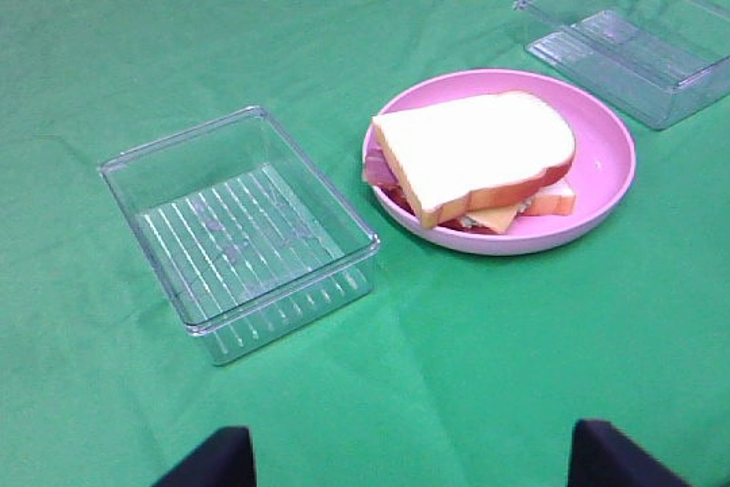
Query: Would the pink plate seen at <604, 163> sit on the left once the photo is rotated through 180 degrees?
Result: yes
Query: Because of the pink plate seen at <604, 163>, which side of the frame is the risky lane, right or left?
Result: right
